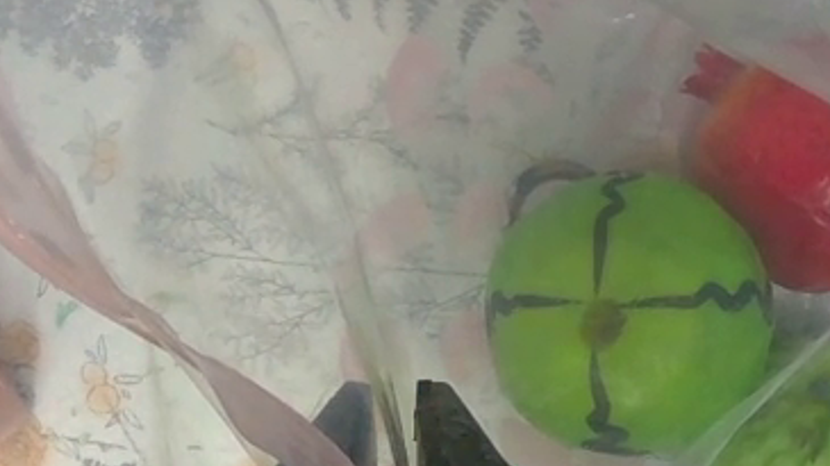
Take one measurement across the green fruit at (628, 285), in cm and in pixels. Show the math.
Physical size ≈ 8.3 cm
Opposite edges: (628, 173), (628, 453)
Size in the image = 453 - 173 = 280 px
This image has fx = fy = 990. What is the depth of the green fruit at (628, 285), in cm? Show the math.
Depth = focal length * physical size / size in the image = 990 * 8.3 / 280 = 29.3 cm
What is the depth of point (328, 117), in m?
0.348
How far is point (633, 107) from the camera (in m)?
0.332
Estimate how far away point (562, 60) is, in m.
0.335
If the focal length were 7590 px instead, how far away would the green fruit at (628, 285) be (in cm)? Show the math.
Depth = focal length * physical size / size in the image = 7590 * 8.3 / 280 = 225.0 cm
